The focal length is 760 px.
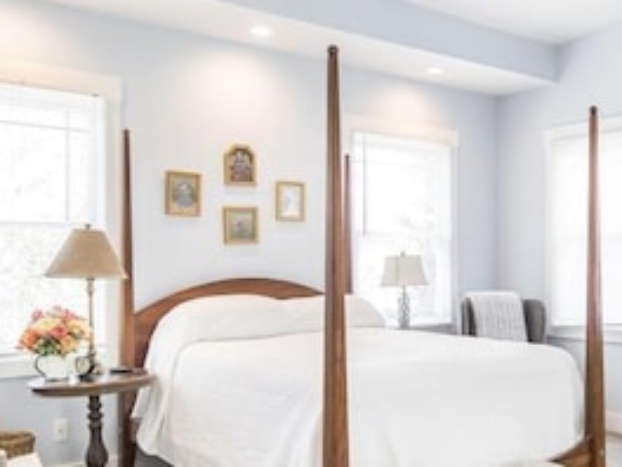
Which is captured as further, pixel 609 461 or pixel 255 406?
pixel 609 461

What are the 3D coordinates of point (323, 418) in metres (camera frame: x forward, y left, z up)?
(2.66, -0.06, -0.65)

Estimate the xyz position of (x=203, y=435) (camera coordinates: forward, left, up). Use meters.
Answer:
(3.55, 0.47, -0.92)

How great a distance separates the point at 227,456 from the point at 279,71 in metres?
2.84

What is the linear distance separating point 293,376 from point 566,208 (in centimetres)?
355

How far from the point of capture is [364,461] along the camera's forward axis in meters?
2.79

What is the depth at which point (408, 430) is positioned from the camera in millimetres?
2879

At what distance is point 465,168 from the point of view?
621cm

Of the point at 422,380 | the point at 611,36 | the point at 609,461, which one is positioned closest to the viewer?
the point at 422,380

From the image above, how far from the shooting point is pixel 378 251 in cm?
576

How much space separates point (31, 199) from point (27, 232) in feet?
0.60

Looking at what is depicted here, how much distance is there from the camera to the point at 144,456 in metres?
4.64

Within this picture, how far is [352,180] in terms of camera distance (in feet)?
18.2

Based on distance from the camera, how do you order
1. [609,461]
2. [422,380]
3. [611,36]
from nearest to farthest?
[422,380] → [609,461] → [611,36]

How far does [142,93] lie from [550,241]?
3.25 m

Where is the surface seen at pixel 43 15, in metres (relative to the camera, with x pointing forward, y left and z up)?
(4.47, 1.43, 1.19)

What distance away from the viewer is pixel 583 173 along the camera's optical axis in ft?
18.7

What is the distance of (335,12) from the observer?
481 centimetres

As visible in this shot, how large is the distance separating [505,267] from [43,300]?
3.64 m

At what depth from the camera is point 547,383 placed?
3.35 m

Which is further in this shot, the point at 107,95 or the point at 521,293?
the point at 521,293

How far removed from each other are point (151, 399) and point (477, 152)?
11.3 feet

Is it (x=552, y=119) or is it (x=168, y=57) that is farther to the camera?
(x=552, y=119)
